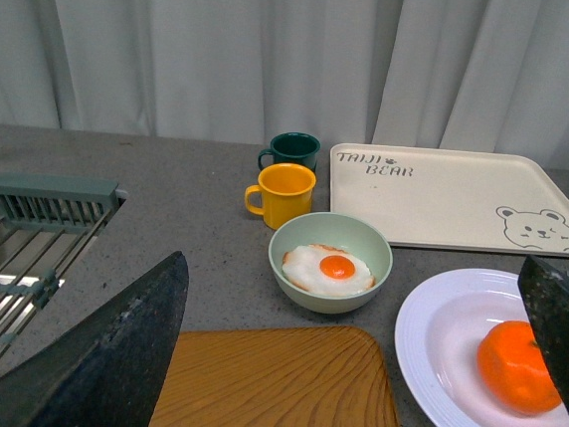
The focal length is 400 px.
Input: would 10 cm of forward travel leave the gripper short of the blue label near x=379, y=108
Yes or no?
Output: The camera can't see the blue label from here.
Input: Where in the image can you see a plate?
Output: x=435, y=347
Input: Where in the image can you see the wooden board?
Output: x=275, y=377
